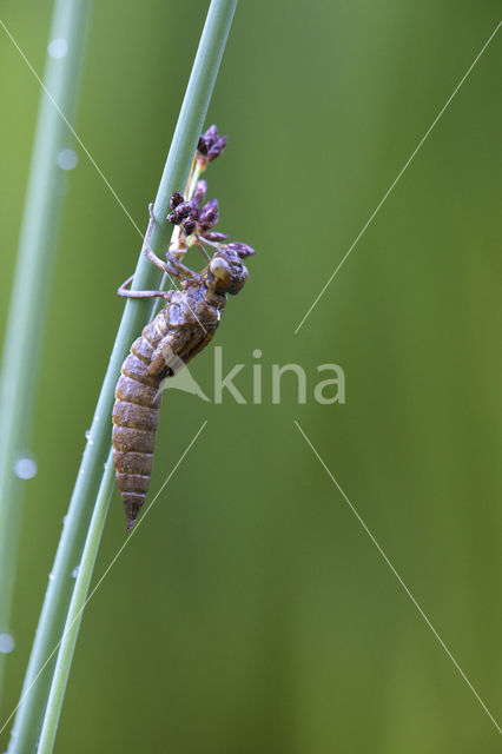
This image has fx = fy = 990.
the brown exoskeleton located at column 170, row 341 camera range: 12.6 cm.
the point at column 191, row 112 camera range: 10.7 cm.
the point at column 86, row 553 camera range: 10.9 cm.
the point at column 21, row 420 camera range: 11.3 cm.
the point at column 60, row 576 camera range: 10.7 cm.
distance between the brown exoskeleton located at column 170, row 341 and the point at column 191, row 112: 3.1 cm.
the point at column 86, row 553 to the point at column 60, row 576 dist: 0.4 cm.
